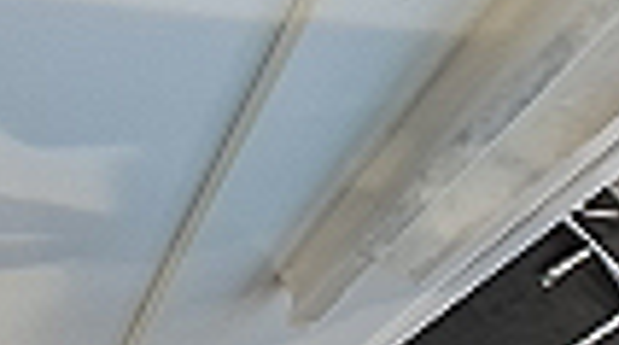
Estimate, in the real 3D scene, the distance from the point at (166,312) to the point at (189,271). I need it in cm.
About 3.8 cm
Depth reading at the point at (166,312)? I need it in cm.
About 24.4 cm
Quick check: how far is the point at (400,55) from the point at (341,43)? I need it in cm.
About 2.5 cm
